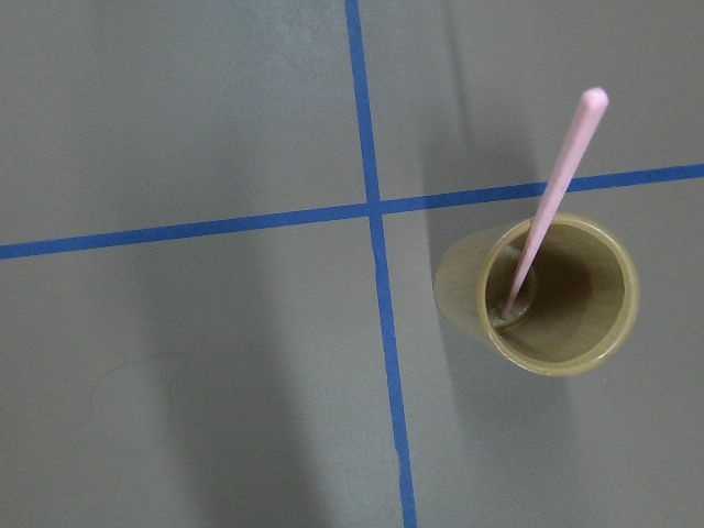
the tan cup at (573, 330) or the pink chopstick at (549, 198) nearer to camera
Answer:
Should be the pink chopstick.
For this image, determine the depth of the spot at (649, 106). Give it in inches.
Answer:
Looks like 15.0 inches.
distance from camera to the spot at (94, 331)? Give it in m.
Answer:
Roughly 0.379 metres from the viewpoint.
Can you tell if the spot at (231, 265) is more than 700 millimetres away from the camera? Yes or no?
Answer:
no
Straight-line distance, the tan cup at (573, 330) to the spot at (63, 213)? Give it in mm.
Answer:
About 360 millimetres.
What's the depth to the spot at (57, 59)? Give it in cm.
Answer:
The spot at (57, 59) sits about 37.5 centimetres away.
